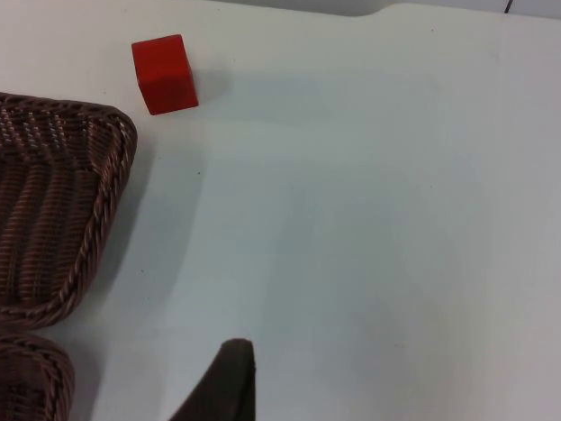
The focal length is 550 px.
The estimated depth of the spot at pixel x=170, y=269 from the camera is 47 centimetres.
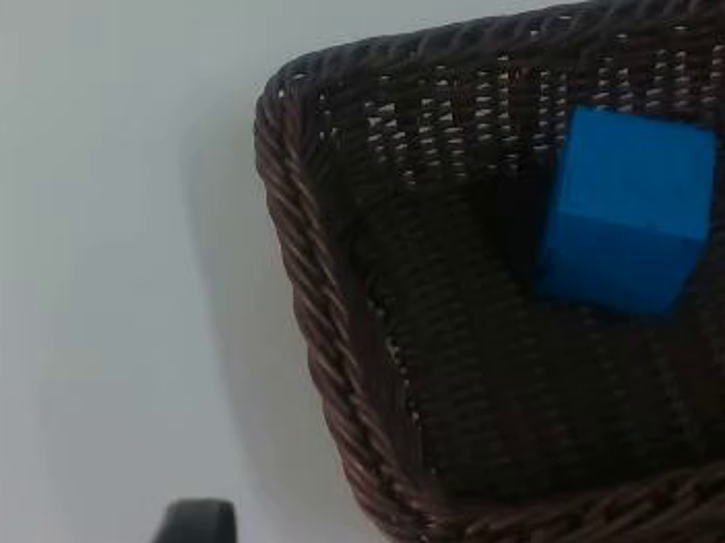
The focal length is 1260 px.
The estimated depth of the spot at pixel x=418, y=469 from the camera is 38 centimetres.
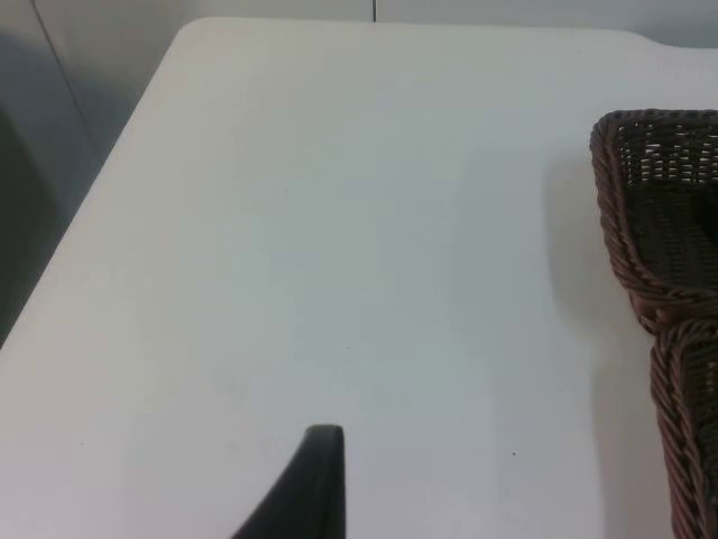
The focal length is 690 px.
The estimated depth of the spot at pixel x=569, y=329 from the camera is 48 centimetres.
